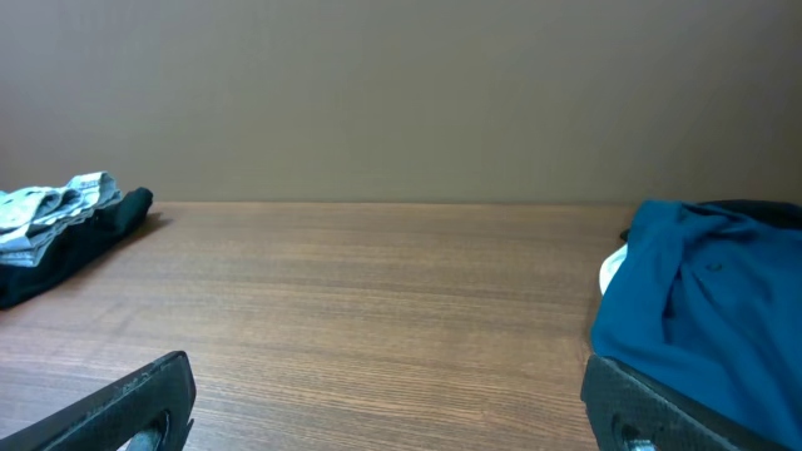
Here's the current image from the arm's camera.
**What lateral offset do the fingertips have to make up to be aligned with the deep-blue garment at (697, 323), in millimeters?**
Close to 234 millimeters to the right.

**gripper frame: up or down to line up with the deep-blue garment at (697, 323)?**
Go down.

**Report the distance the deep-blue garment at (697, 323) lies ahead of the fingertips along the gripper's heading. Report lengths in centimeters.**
18.4 centimeters along the approach axis.

